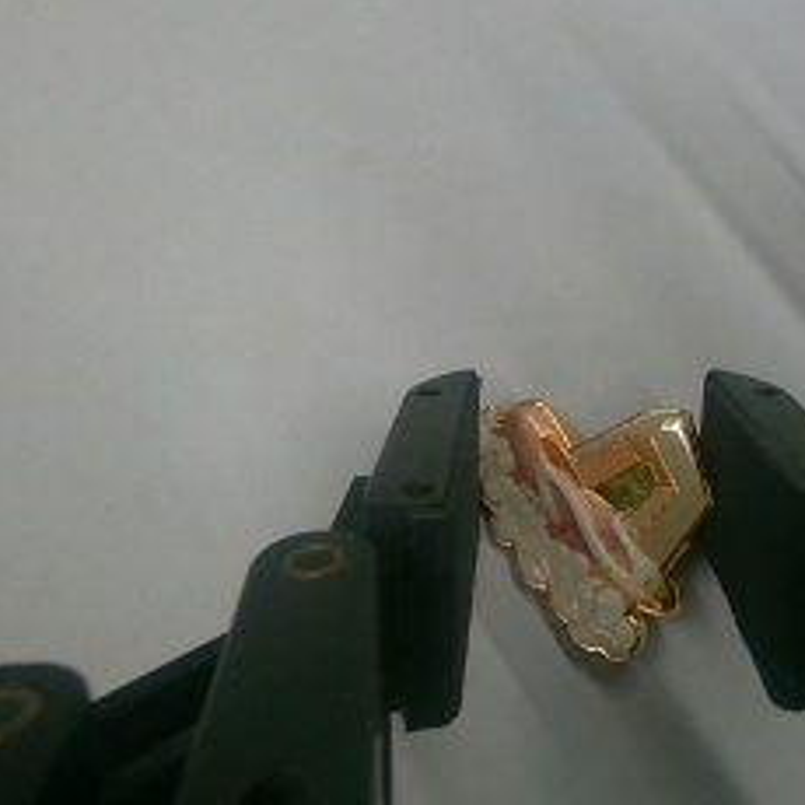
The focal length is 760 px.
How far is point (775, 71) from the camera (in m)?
0.130
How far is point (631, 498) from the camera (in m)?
0.099
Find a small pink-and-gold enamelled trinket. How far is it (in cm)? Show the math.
Pixel: (600, 498)
Edges: (582, 647), (597, 434)
Size in pixels = √((597 - 582)² + (647 - 434)²) = 214 px
Actual size ≈ 2.9 cm
Distance = focal length · actual size / size in pixels = 760 · 2.9 / 214 = 10.3 cm
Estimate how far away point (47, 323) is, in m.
0.116
